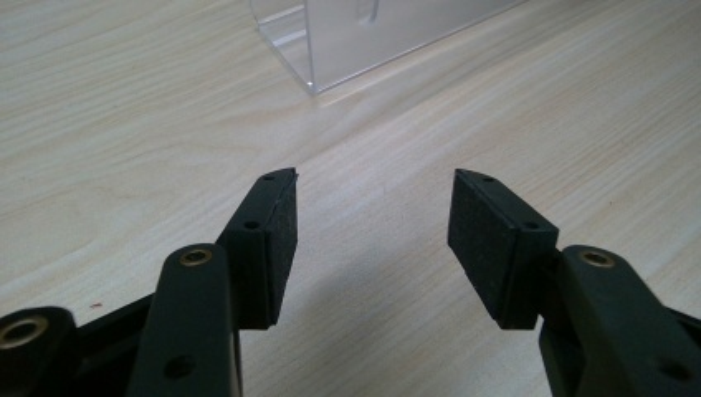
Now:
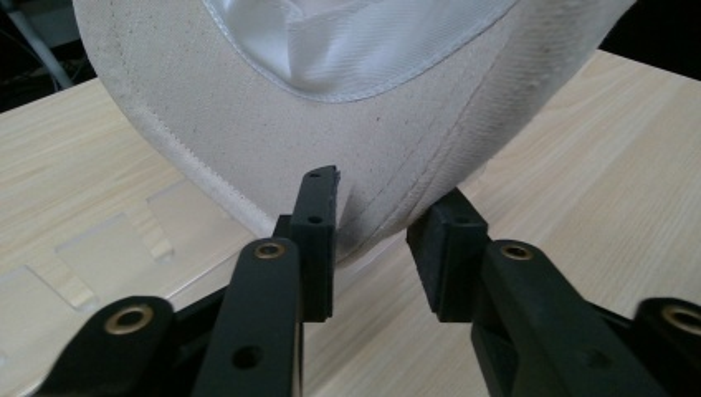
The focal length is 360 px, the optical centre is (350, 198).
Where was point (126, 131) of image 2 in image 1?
out of view
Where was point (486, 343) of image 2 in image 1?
on the gripper
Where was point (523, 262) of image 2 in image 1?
on the gripper
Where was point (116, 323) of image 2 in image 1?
on the gripper
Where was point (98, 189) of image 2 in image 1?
out of view
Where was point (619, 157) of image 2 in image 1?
out of view
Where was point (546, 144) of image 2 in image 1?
out of view
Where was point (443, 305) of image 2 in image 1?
on the gripper
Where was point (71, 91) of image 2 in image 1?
out of view
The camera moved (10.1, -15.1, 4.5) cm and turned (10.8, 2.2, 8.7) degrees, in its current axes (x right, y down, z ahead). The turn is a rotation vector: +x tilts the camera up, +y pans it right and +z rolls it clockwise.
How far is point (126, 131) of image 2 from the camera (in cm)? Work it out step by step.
Same point in image 1: out of view, so can't triangulate
Depth by eye ≈ 30.0 cm
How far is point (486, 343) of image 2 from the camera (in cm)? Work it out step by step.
Same point in image 1: it moves with the camera, so can't triangulate
Depth by eye ≈ 7.5 cm
